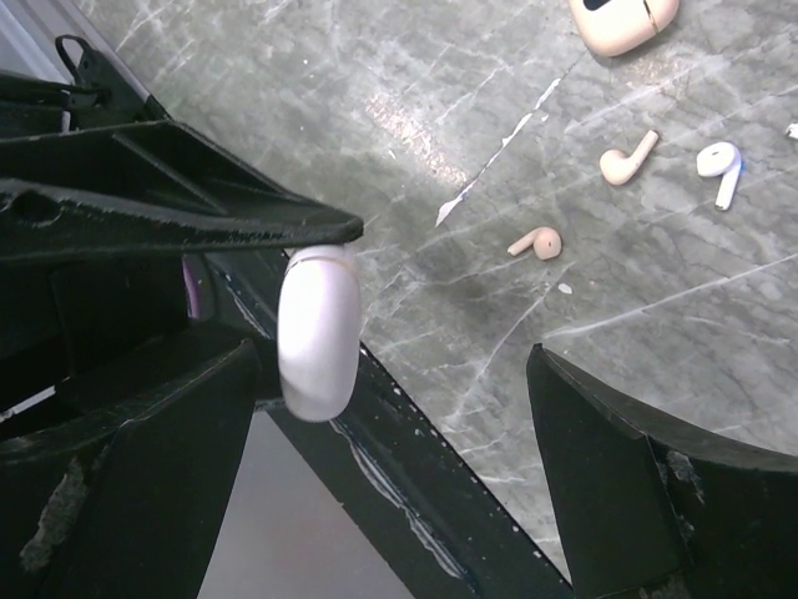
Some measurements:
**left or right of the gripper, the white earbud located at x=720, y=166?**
right

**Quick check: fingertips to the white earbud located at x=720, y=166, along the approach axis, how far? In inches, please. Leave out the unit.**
4.5

